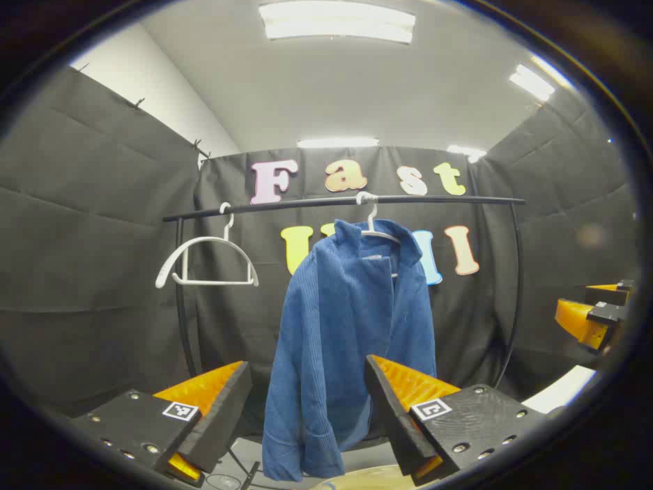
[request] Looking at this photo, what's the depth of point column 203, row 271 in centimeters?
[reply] Approximately 105.3 cm.
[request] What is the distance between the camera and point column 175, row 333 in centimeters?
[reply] Approximately 82.7 cm.
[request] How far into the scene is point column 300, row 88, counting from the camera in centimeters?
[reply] Approximately 181.0 cm.
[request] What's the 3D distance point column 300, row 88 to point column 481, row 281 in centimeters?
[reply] Approximately 251.1 cm.
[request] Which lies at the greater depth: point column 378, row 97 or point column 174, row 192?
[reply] Point column 378, row 97.
